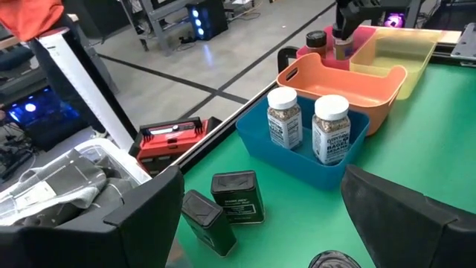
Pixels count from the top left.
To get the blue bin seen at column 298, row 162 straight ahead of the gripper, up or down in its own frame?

down

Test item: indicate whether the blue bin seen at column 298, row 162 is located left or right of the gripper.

right

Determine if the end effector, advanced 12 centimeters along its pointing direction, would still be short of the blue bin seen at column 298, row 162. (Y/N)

Y

